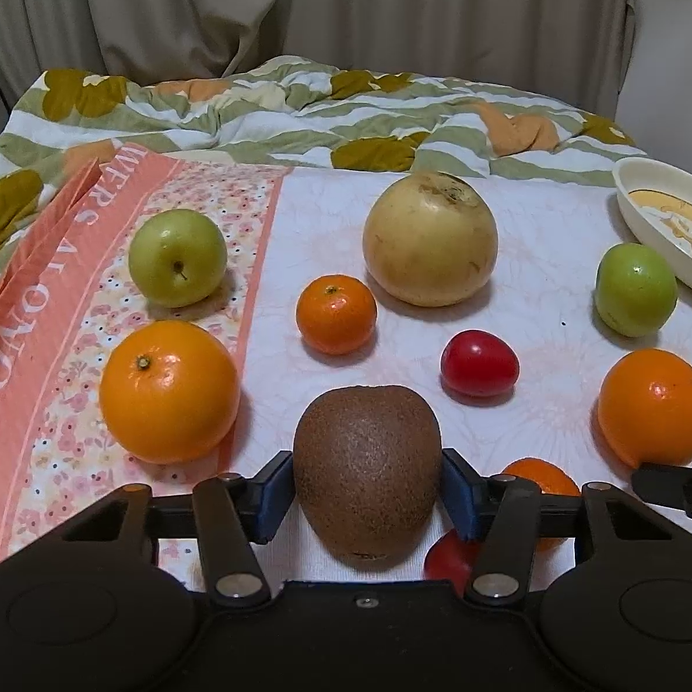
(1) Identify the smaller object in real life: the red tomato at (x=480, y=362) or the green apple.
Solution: red tomato
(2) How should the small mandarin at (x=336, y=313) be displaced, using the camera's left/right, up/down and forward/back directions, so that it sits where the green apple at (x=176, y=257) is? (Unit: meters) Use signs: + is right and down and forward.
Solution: (-0.08, -0.03, 0.01)
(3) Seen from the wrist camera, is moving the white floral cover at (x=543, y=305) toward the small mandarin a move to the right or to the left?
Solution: left
